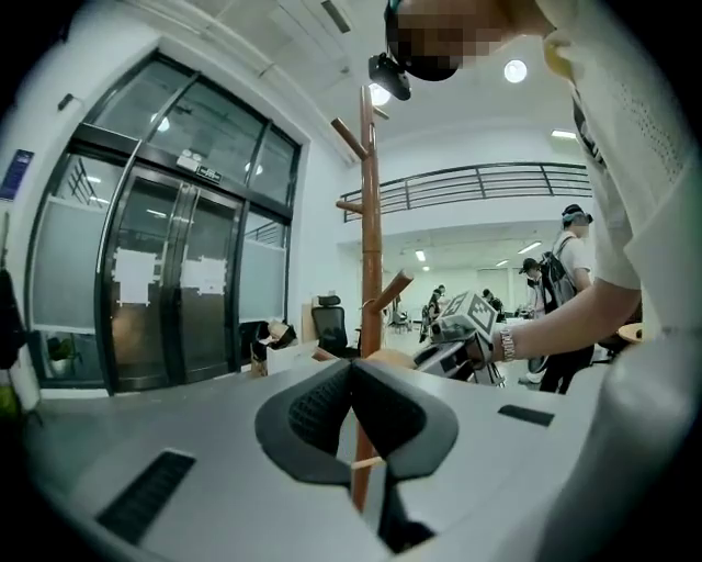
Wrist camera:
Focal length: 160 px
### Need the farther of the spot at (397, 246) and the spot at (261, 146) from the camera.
the spot at (397, 246)

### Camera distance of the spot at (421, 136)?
about 3.18 meters

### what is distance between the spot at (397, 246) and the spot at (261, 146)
about 3.67 meters

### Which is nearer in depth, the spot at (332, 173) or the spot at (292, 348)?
the spot at (292, 348)

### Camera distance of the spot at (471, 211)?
about 2.58 meters

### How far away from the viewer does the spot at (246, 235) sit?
about 2.38 meters

